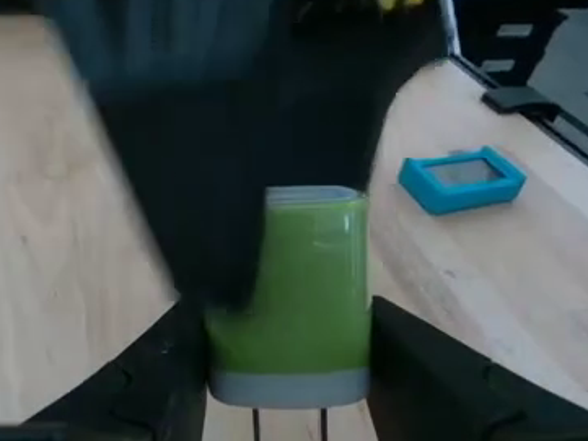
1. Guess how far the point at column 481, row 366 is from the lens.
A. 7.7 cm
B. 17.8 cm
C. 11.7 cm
A
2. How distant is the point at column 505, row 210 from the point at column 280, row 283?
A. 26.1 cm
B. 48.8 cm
A
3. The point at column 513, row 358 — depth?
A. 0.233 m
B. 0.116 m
A
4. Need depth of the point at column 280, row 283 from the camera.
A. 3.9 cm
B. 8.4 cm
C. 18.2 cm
B
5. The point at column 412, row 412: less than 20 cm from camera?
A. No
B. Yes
B
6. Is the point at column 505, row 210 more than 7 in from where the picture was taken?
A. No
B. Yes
B
